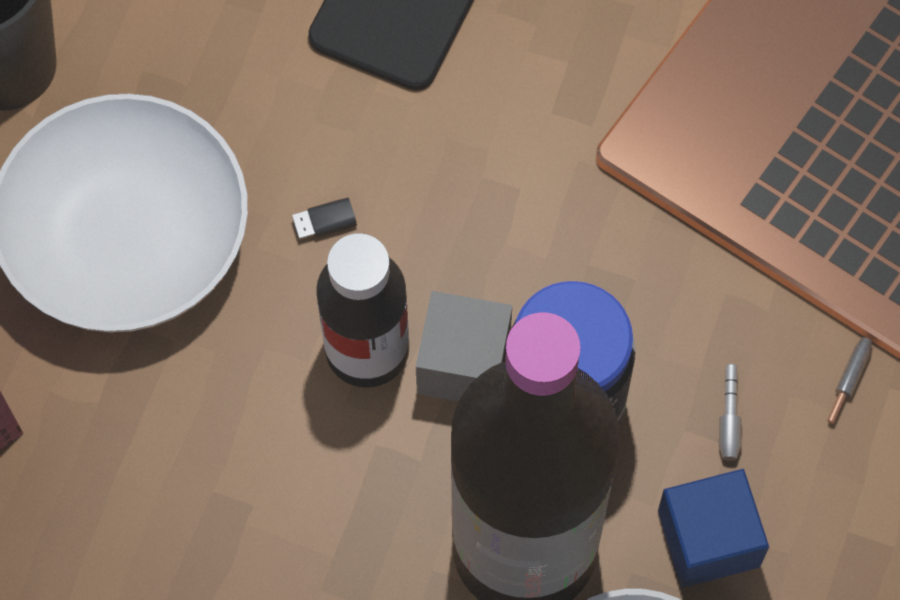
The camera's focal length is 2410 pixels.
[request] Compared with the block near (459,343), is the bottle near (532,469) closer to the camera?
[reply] Yes.
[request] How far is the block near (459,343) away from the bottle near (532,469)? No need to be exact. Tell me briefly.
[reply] About 0.2 meters, straight-line.
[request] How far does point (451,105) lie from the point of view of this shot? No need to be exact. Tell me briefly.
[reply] Somewhere near 1.4 meters.
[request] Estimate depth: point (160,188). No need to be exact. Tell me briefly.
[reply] About 1.3 meters.
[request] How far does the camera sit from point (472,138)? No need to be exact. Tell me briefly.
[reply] 1.3 meters.
